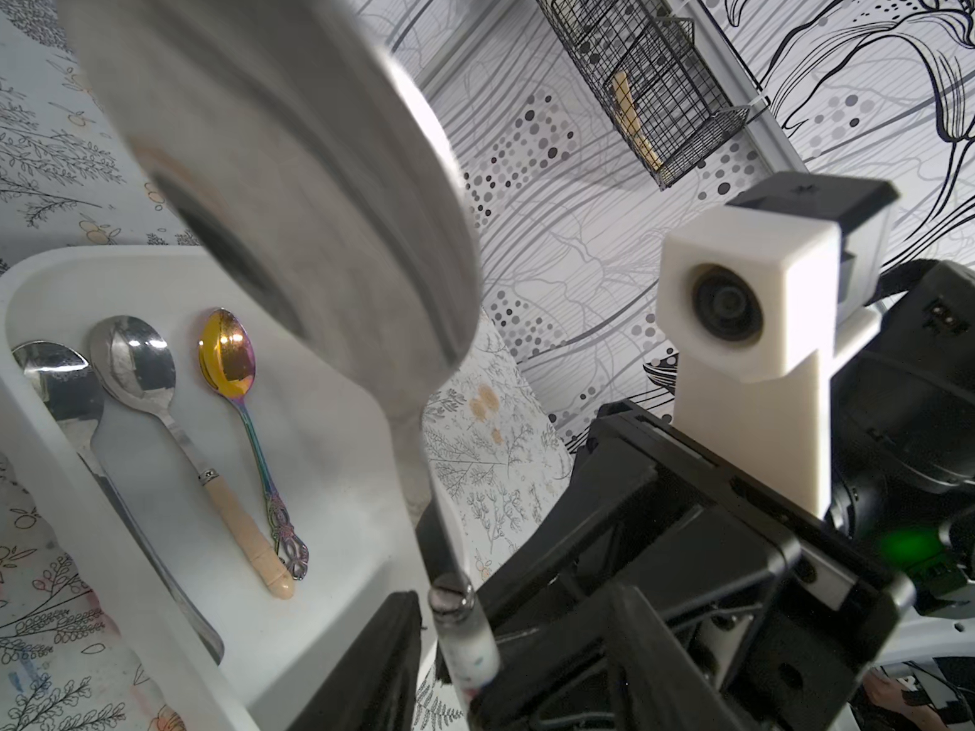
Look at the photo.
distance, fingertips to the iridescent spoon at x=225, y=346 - 25.3 cm
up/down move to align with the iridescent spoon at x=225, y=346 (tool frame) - down: 2.2 cm
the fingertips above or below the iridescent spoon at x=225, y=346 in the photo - below
